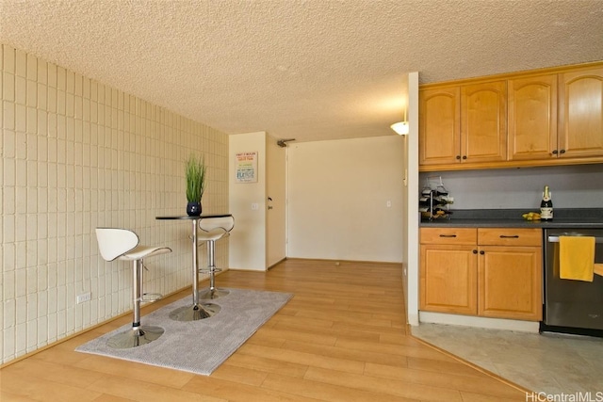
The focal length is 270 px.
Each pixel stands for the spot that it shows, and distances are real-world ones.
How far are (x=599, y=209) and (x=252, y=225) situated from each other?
427cm

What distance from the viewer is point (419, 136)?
8.96 ft

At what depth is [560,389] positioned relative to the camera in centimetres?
160

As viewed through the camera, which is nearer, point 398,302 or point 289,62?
point 289,62

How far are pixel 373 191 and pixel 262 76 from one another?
10.3 feet

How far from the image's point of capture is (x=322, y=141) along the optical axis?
5273mm

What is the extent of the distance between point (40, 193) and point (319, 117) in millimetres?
3067

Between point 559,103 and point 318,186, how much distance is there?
140 inches

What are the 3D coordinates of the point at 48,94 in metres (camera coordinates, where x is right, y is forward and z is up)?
(-2.08, 2.21, 0.87)

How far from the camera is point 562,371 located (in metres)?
1.78

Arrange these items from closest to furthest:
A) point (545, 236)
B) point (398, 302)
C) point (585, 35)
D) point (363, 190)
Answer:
point (585, 35) → point (545, 236) → point (398, 302) → point (363, 190)

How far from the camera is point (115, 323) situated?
260 centimetres

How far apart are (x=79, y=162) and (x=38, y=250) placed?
806mm

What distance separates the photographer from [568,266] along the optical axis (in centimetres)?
218

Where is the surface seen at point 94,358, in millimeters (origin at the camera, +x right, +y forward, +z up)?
(-1526, 1992, -1161)

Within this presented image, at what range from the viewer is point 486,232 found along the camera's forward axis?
2.42m

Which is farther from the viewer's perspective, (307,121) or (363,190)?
(363,190)

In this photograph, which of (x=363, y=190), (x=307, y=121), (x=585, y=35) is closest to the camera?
(x=585, y=35)

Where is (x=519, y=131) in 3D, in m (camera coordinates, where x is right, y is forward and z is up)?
(2.03, 2.51, 0.65)

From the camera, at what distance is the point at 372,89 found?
113 inches

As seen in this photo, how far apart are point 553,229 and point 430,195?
107cm

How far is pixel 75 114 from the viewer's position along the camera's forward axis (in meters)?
2.41

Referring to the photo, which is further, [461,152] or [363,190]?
[363,190]
